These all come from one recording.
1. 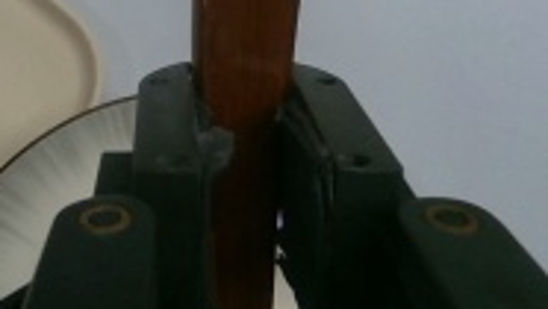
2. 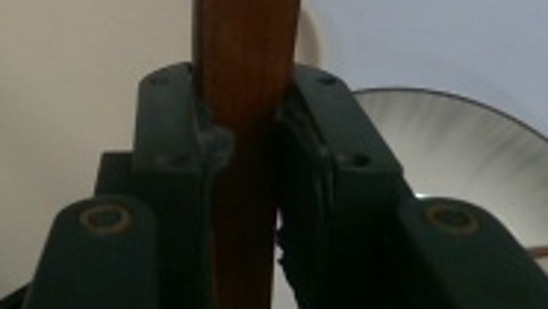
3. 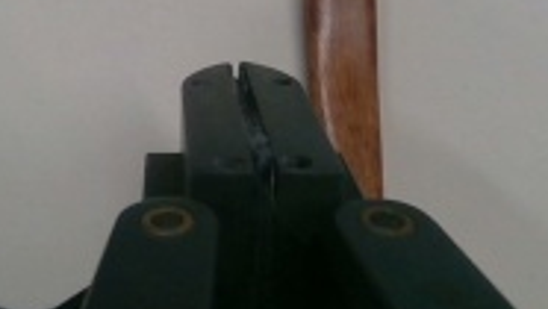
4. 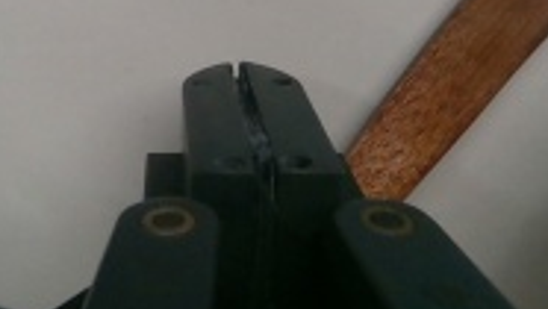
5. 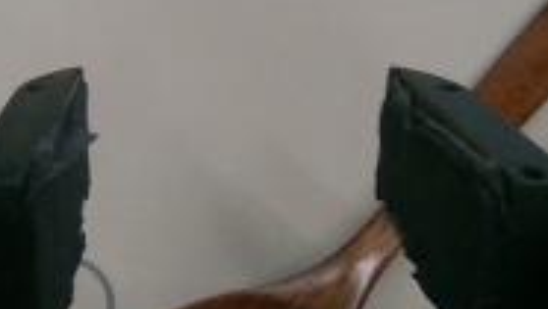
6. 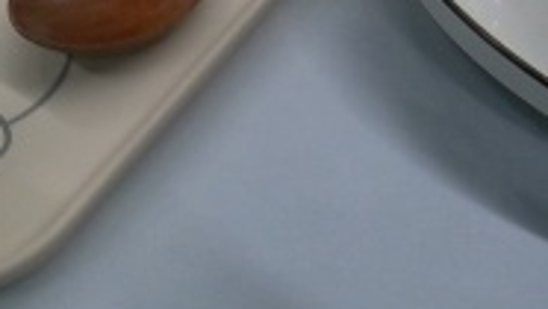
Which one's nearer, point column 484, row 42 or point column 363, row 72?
point column 484, row 42
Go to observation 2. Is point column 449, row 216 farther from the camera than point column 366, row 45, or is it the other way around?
point column 366, row 45
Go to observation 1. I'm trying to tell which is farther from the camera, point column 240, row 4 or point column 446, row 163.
point column 446, row 163
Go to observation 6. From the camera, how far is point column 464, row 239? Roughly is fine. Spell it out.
sixteen centimetres
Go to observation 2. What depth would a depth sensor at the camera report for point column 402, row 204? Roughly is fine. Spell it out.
eight centimetres
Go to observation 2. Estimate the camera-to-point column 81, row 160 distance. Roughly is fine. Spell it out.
twenty-three centimetres
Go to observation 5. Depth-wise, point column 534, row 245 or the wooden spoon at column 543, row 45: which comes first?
point column 534, row 245
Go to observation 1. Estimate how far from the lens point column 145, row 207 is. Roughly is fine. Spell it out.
seven centimetres
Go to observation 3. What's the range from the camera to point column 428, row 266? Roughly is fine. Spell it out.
seven centimetres
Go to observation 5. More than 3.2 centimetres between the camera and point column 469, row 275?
yes
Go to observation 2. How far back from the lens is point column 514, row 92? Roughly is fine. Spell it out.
twenty-eight centimetres
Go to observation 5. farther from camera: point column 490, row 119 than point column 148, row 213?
no
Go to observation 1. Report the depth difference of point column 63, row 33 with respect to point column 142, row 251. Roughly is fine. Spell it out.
eighteen centimetres
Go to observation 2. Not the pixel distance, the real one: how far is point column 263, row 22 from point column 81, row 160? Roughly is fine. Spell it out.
sixteen centimetres
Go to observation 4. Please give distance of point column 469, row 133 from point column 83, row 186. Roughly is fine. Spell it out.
seven centimetres
